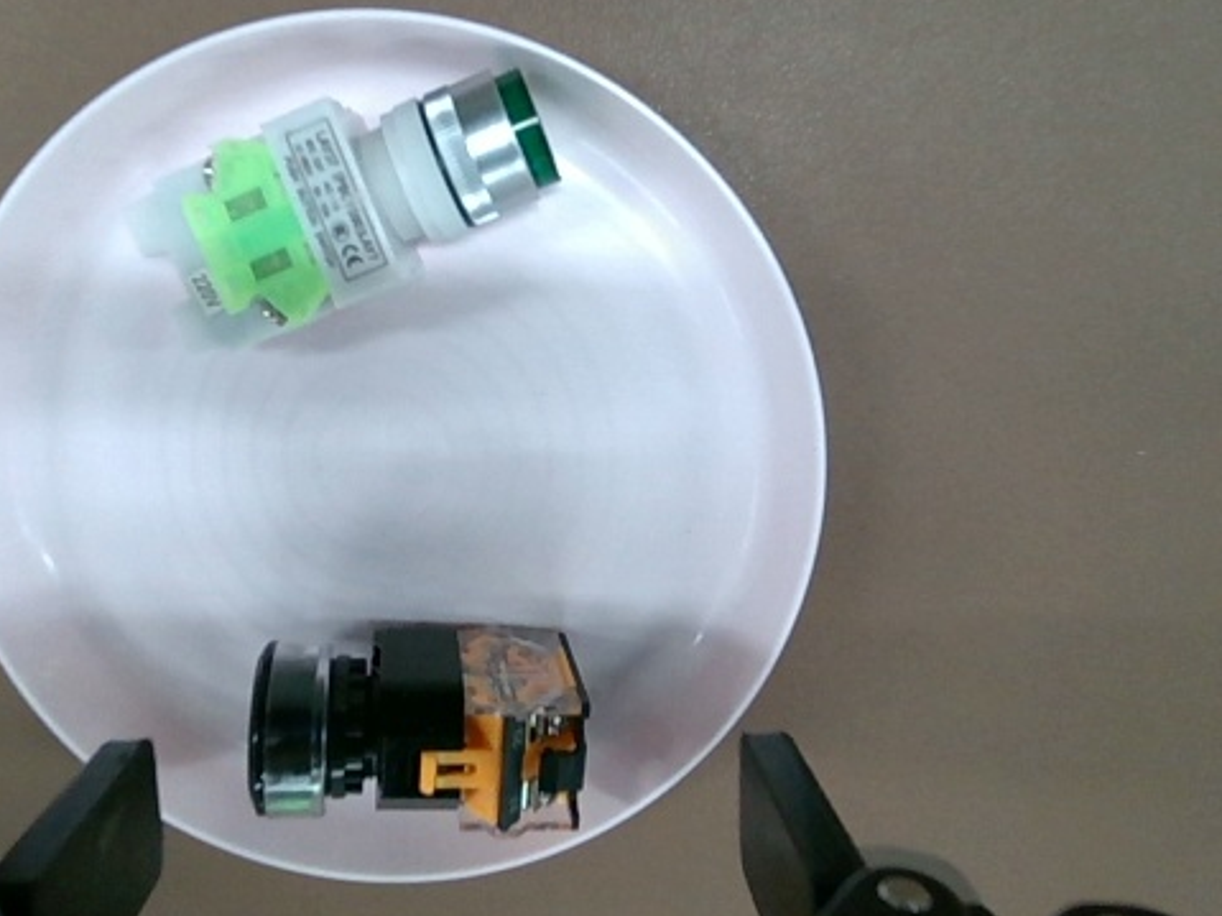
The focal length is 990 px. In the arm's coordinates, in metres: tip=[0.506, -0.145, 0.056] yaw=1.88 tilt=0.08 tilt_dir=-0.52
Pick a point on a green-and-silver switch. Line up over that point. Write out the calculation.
Green-and-silver switch: at (343, 210)
Where the gripper would land: (476, 623)
Error right in the image ≈ -0.021 m
Error up in the image ≈ 0.089 m
Image right, in the arm's axes = (cos(yaw), sin(yaw)) = (cos(1.88), sin(1.88)) = (-0.304, 0.953)
Image up, in the arm's axes = (-sin(yaw), cos(yaw)) = (-0.953, -0.304)
Move = error right * image right + error up * image up = -0.021 * (-0.304, 0.953) + 0.089 * (-0.953, -0.304) = (-0.078, -0.047) m
Target = tip + move = (0.506, -0.145) + (-0.078, -0.047) = (0.428, -0.192) m
Distance to move = sqrt((-0.078)^2 + (-0.047)^2) = 0.091 m
Lined up to begin with (within 0.02 m)? 0.091 >= 0.02, so no
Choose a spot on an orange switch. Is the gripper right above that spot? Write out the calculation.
Orange switch: at (419, 725)
Where the gripper would land: (476, 623)
Error right in the image ≈ -0.009 m
Error up in the image ≈ -0.012 m
Image right, in the arm's axes = (cos(yaw), sin(yaw)) = (cos(1.88), sin(1.88)) = (-0.304, 0.953)
Image up, in the arm's axes = (-sin(yaw), cos(yaw)) = (-0.953, -0.304)
Move = error right * image right + error up * image up = -0.009 * (-0.304, 0.953) + (-0.012) * (-0.953, -0.304) = (0.014, -0.005) m
Target = tip + move = (0.506, -0.145) + (0.014, -0.005) = (0.520, -0.150) m
Distance to move = sqrt(0.014^2 + (-0.005)^2) = 0.015 m
Lined up (within 0.02 m)? 0.015 < 0.02, so yes
